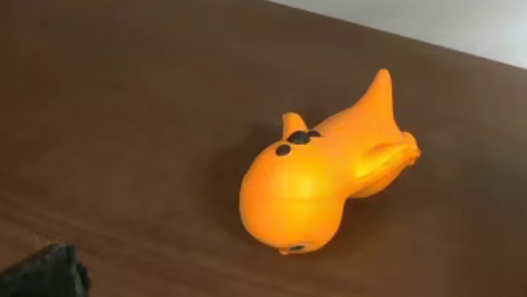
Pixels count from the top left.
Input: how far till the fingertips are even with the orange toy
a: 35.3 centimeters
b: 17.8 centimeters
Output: b
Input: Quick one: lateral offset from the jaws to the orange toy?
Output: Right: 0.4 centimeters
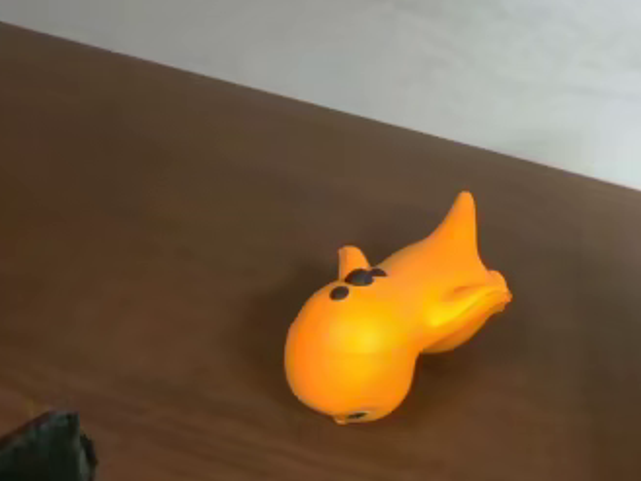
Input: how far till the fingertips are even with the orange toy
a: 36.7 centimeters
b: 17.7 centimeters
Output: b
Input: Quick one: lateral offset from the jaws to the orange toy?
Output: Right: 0.4 centimeters
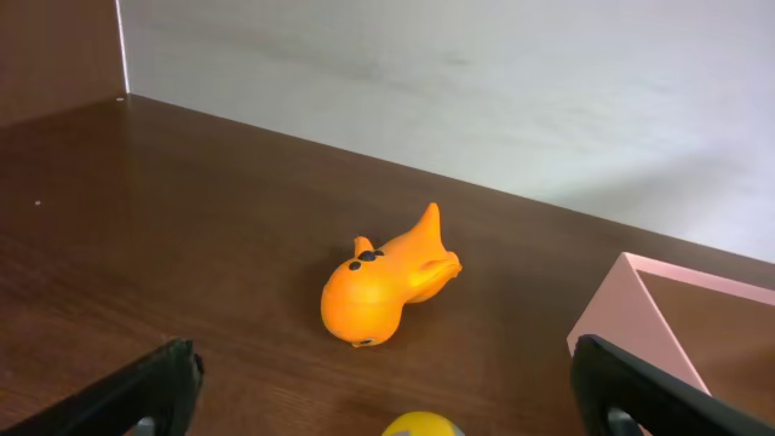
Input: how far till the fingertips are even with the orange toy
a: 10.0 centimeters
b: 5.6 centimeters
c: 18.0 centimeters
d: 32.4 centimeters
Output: c
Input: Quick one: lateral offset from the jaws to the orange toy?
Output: Right: 0.6 centimeters
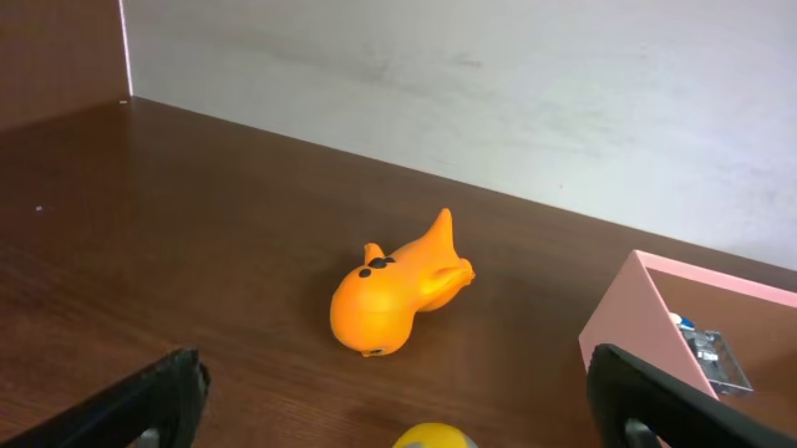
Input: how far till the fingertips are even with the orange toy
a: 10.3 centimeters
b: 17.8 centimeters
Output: b
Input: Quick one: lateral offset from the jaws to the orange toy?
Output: Right: 0.4 centimeters
